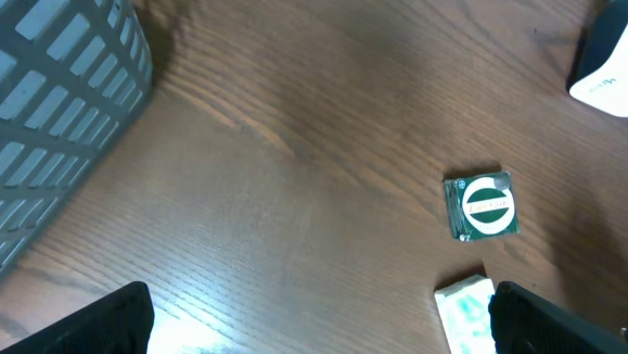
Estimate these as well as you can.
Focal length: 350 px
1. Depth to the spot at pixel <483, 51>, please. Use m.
Depth: 0.39 meters.
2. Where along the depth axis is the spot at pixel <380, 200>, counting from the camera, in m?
Depth: 0.36 meters.
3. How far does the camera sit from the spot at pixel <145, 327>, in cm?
The depth is 10 centimeters.
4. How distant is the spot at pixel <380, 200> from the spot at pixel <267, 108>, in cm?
My estimate is 15 centimeters.
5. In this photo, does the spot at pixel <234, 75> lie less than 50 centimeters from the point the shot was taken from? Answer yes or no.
yes
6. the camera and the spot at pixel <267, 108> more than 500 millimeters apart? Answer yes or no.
no
